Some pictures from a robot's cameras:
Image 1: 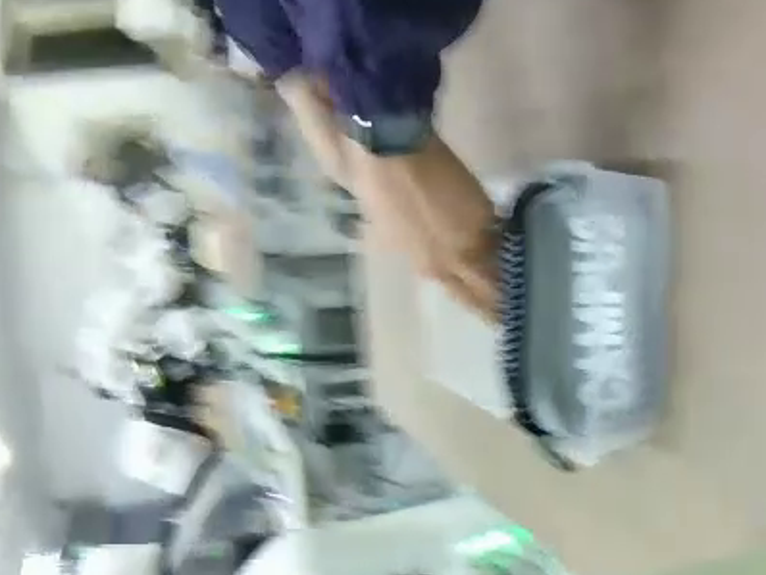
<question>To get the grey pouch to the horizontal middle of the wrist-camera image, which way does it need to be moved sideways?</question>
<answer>left</answer>
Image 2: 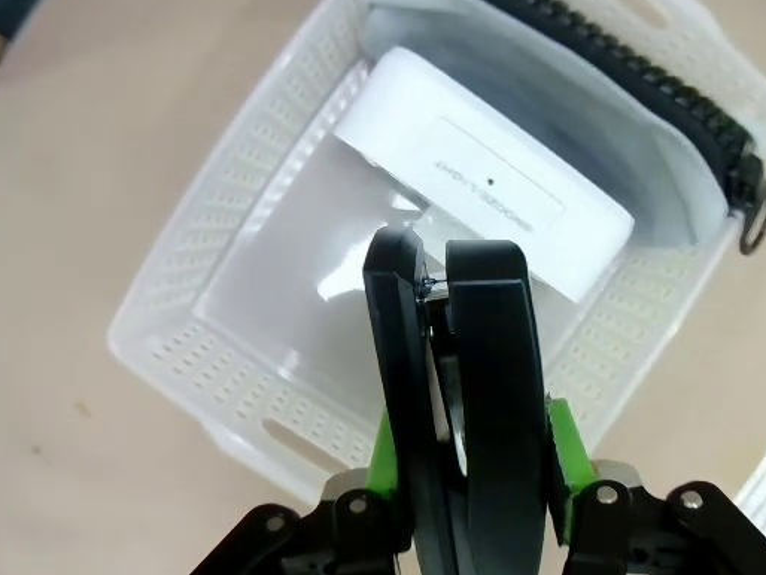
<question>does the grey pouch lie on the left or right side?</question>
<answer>right</answer>
